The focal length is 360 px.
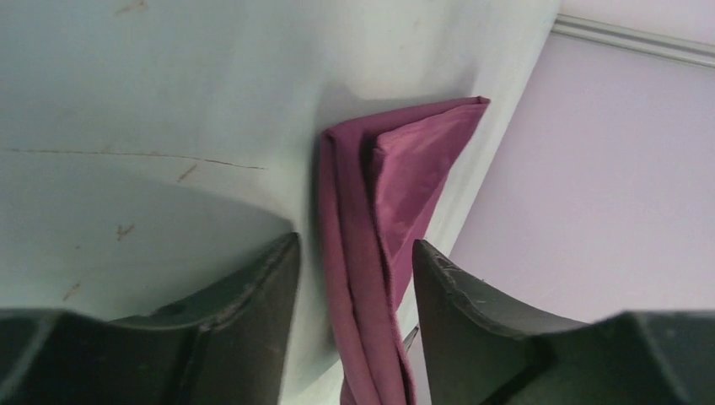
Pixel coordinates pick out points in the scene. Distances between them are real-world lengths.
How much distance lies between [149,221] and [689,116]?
2.917 feet

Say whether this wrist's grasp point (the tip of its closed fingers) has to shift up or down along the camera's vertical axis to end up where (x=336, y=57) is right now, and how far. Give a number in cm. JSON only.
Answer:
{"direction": "up", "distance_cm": 6.8}

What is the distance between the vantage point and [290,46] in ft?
0.336

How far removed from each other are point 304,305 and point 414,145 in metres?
0.106

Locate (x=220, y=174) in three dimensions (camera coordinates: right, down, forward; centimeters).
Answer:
(-3.8, -0.8, 10.0)

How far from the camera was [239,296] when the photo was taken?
0.281 feet

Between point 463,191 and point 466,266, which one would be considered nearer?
point 463,191

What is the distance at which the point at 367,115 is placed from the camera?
0.160 m

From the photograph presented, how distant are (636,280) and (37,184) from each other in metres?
0.881

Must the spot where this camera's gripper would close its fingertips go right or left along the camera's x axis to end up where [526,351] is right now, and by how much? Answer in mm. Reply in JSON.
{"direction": "right", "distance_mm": 23}

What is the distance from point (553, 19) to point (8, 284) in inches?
31.47

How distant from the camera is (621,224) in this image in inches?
27.69

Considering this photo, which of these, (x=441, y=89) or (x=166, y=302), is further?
(x=441, y=89)

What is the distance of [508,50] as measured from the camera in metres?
0.396

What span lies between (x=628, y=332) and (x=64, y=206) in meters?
0.089

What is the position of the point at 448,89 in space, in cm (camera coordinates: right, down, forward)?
(6.3, -8.1, 25.7)

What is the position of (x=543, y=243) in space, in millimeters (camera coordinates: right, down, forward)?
(387, 82, 758)

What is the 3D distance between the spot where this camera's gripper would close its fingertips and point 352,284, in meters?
0.019

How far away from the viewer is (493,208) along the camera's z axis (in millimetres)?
795

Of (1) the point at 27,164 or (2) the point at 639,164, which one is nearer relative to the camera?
(1) the point at 27,164

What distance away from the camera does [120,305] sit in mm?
89

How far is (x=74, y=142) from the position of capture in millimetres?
65

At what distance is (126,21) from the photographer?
0.210ft

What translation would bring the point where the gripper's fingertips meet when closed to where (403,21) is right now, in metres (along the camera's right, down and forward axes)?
(0.021, -0.097, 0.006)

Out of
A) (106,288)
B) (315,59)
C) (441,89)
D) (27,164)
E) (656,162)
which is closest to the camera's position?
(27,164)

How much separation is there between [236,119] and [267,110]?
0.012m

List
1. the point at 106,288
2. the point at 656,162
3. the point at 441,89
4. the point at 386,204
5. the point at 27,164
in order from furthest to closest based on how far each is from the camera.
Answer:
1. the point at 656,162
2. the point at 441,89
3. the point at 386,204
4. the point at 106,288
5. the point at 27,164
